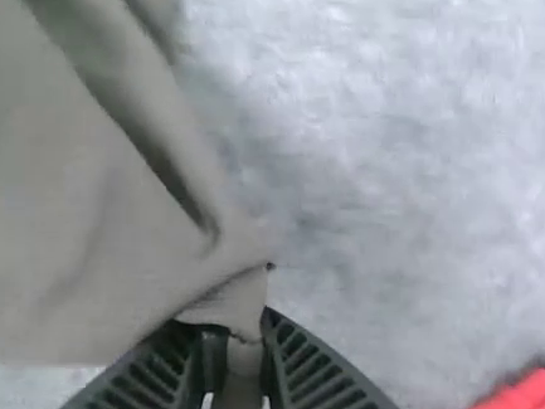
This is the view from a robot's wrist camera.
Q: Between the surface at (363,400) and the surface at (506,274), which is further from where the shot was taken? Format: JSON
A: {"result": "surface at (506,274)"}
Q: 0.2 m — is the surface at (444,50) closer than that to the camera? Format: JSON
A: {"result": false}
Q: Guess how far the surface at (415,386) is from the lens. I need it in m. Format: JSON
A: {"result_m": 0.263}
Q: Please report the distance between the lens and the surface at (278,258). I need it in m. Format: JSON
A: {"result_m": 0.241}
Q: From this vantage point, how far off is the surface at (486,209) (m)? Format: JSON
A: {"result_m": 0.280}
Q: Guess how far the surface at (297,247) is from the lens. I need it in m. Format: JSON
A: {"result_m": 0.244}
Q: how far the surface at (486,209) from the surface at (278,258)
I need it in m. Format: JSON
A: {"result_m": 0.112}
